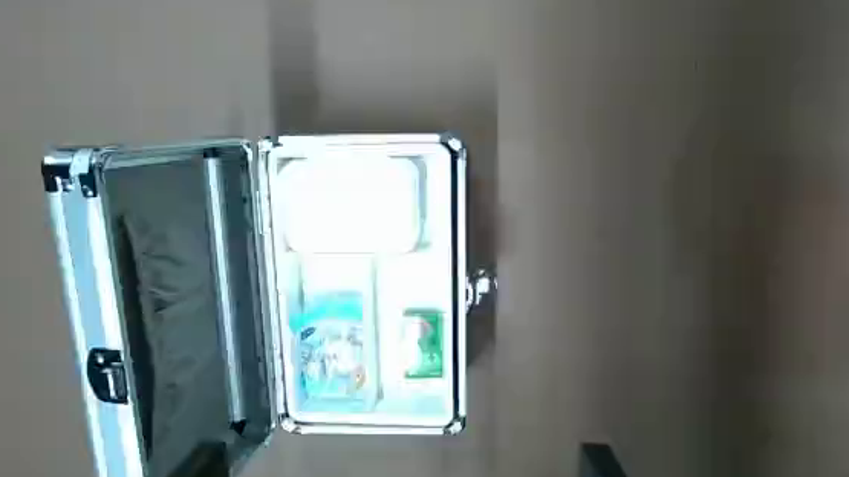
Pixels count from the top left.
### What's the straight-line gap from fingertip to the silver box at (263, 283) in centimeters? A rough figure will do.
37 cm

